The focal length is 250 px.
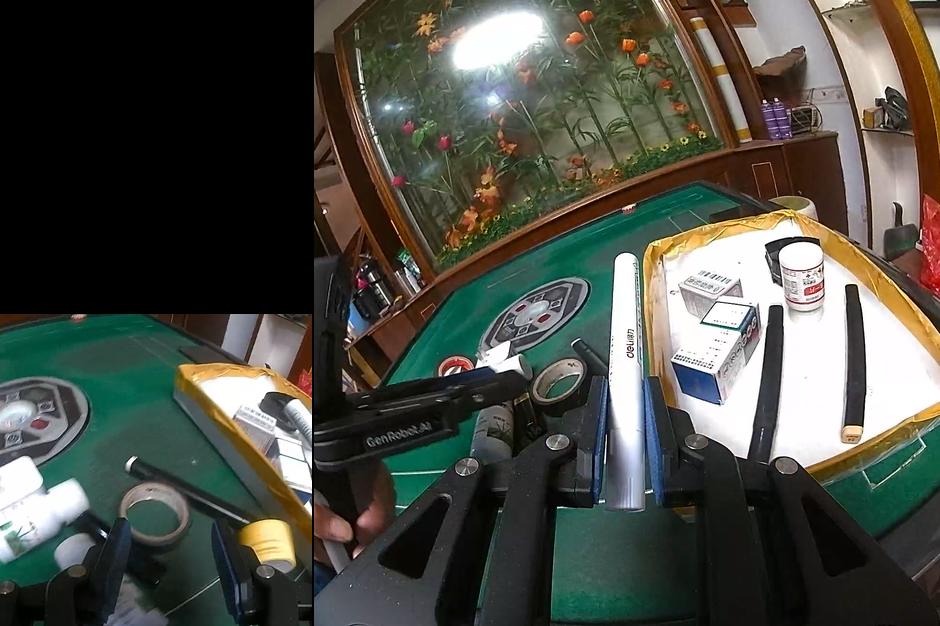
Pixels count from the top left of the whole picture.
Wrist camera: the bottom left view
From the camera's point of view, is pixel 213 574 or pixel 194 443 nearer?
pixel 213 574

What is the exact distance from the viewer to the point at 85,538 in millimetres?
142

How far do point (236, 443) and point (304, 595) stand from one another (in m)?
0.150

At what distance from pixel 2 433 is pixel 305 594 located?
0.867ft

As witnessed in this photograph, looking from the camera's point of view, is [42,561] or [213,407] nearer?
[42,561]

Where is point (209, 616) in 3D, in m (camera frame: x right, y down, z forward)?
(0.032, 0.093, 0.136)

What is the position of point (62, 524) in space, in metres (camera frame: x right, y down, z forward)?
(-0.060, 0.035, 0.150)

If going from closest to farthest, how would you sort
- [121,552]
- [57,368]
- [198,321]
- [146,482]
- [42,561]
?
[121,552]
[42,561]
[146,482]
[57,368]
[198,321]

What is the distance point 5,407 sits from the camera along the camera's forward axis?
9.57 inches

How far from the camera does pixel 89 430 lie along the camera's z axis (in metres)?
0.234

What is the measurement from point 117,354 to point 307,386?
806mm

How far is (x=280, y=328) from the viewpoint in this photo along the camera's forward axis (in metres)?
1.009

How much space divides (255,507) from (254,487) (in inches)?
0.66

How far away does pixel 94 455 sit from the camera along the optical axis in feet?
0.699

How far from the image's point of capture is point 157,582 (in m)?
0.145

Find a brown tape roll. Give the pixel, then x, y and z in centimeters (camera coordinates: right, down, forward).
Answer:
(156, 518), at (0.0, 3.5, 17.9)

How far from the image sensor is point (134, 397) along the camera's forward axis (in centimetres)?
28.3

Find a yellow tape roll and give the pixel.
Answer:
(268, 540)

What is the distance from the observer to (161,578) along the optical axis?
14.9 cm
